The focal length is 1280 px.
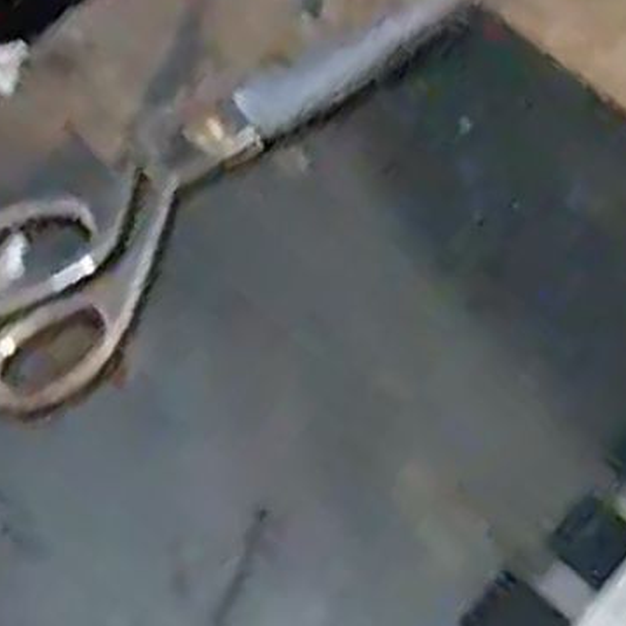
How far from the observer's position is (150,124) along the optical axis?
1.522ft

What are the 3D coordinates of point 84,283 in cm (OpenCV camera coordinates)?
(-7.7, -1.0, 43.2)

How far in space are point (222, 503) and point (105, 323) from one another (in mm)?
70

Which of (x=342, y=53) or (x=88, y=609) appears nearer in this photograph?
(x=88, y=609)

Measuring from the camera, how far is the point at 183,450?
1.366 feet

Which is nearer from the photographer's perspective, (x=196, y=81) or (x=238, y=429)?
(x=238, y=429)

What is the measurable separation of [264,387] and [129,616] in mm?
82

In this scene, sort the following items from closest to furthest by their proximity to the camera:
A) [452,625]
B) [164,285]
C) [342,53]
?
1. [452,625]
2. [164,285]
3. [342,53]

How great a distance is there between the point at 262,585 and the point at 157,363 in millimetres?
79

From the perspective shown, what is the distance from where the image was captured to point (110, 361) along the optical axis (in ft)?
1.391

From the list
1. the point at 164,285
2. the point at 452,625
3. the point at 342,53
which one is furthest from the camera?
the point at 342,53

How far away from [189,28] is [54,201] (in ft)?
0.289

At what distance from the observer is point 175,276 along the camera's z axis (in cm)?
43.5

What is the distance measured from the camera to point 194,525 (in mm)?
408

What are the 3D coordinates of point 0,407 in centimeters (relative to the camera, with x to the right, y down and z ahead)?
(-10.2, 3.1, 42.1)

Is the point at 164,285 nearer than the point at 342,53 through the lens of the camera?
Yes

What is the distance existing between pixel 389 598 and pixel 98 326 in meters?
0.128

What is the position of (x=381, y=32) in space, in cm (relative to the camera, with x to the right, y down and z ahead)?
(2.6, -10.6, 48.0)

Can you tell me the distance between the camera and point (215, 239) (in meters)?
0.441

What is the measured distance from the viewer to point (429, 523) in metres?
0.406

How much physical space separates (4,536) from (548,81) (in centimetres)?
25.1

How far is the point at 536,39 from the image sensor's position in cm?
48.3

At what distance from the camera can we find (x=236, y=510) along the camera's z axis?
0.409m
